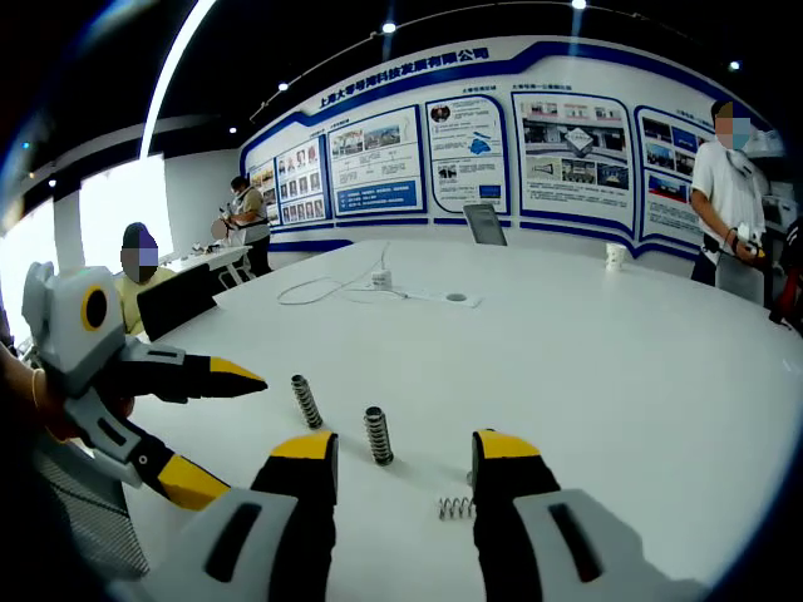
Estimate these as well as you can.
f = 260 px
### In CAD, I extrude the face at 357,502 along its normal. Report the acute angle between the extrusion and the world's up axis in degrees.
0°

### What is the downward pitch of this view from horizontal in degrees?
22°

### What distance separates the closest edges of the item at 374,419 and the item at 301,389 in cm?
7 centimetres

